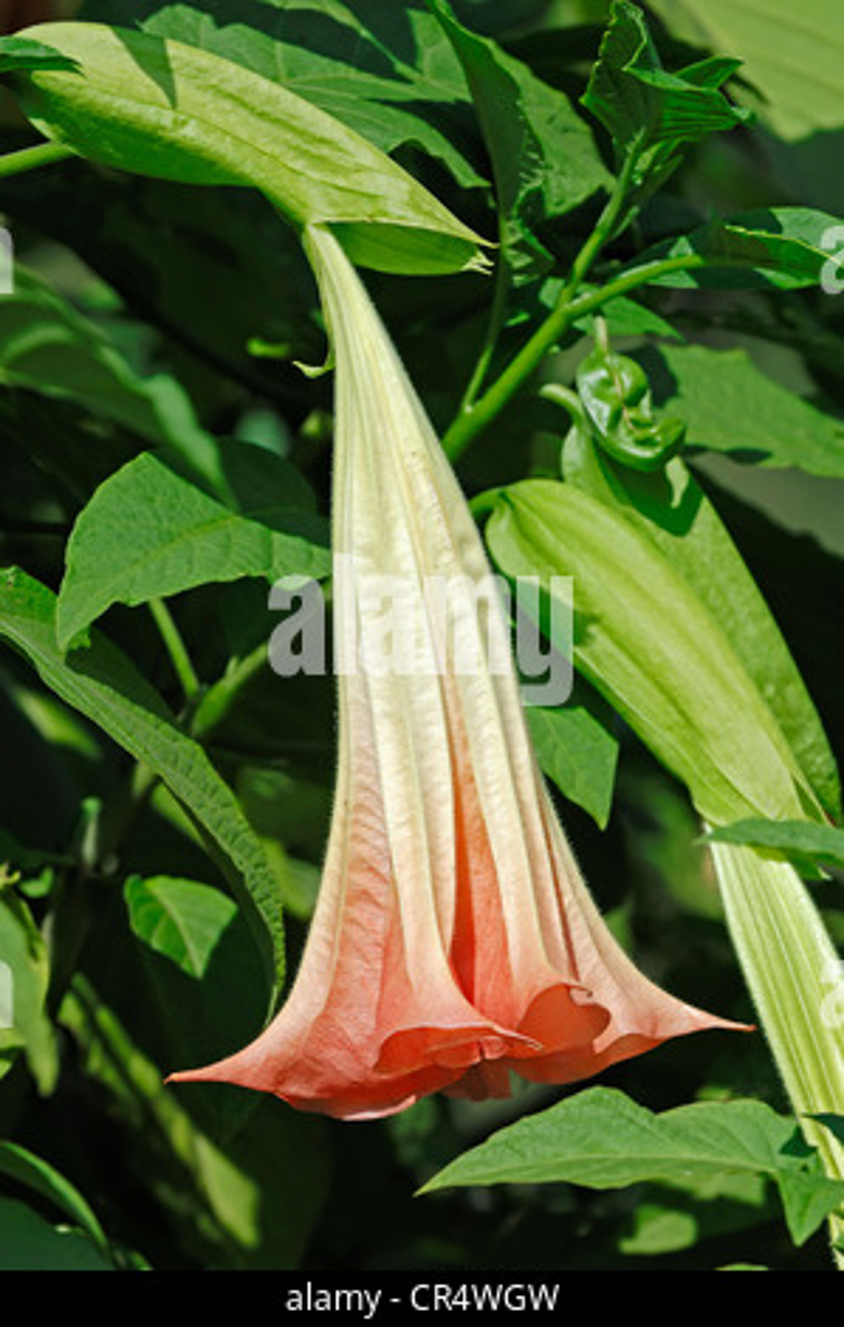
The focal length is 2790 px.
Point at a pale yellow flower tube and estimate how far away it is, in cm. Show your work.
Position in the image: (430, 806)
Endpoints: (320, 230), (472, 1094)
Size in pixels = sqrt((472 - 320)**2 + (1094 - 230)**2) = 877 px
Real size ~ 20.0 cm
Distance from the camera = focal length * real size / size in pixels = 2790 * 20.0 / 877 = 63.6 cm
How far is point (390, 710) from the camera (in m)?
0.637
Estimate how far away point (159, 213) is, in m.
0.888
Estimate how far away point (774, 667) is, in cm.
73.1
